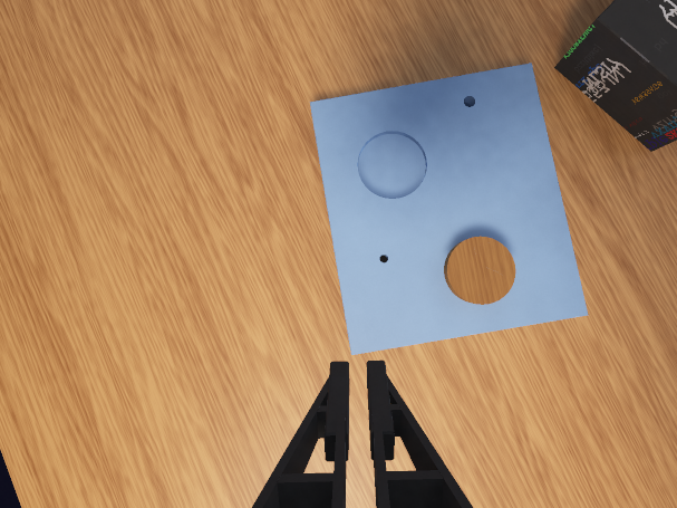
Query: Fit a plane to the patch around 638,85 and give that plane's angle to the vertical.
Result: 0°
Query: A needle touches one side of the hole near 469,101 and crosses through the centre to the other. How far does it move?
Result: 8 millimeters
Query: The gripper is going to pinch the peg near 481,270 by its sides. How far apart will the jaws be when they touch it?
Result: 46 millimeters
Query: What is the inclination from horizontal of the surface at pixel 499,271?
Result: 0°
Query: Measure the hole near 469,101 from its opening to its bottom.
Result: 12 millimeters
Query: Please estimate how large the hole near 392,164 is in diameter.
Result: 50 millimeters
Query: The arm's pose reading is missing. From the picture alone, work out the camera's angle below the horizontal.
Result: 84°
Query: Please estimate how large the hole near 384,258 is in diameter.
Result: 6 millimeters
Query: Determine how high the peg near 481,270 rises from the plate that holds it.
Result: 12 millimeters
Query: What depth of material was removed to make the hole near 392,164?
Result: 6 millimeters
